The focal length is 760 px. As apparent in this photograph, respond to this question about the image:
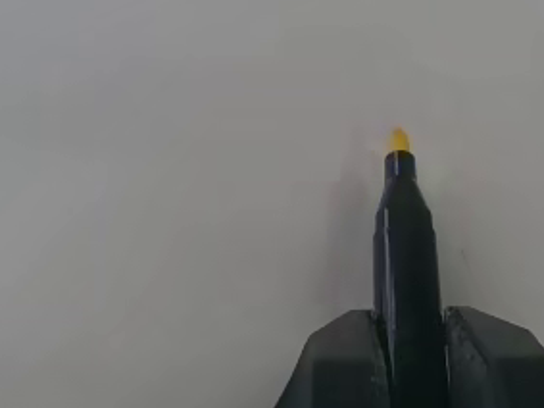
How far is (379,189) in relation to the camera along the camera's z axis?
130 millimetres

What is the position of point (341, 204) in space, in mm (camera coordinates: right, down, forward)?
(12, 0, 128)

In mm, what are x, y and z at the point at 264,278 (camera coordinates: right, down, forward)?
(-1, 12, 119)

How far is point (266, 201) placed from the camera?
12.9 centimetres

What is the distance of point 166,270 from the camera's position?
121 millimetres

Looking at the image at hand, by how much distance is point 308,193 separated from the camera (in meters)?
0.13

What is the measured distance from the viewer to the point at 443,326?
0.09 metres

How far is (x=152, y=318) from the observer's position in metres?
0.12

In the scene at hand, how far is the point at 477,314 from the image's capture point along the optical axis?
9.0 cm

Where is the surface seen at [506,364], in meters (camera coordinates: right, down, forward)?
(0.023, 0.016, 0.071)

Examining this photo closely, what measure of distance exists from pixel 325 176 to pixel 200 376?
1.66 inches

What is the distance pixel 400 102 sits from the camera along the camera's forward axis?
0.14 meters

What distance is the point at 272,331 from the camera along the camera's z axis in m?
0.11
